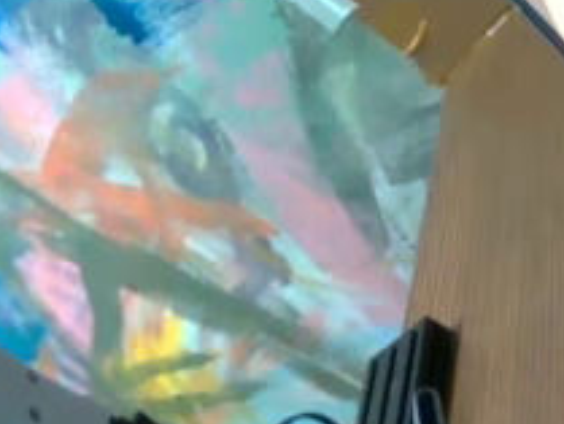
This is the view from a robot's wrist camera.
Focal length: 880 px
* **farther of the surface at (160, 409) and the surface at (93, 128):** surface at (160, 409)
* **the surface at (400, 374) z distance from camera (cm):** 51
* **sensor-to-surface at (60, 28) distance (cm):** 94
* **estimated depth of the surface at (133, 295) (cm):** 119
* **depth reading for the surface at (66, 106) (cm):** 100
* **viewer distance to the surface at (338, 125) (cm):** 92
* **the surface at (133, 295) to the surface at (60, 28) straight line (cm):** 39
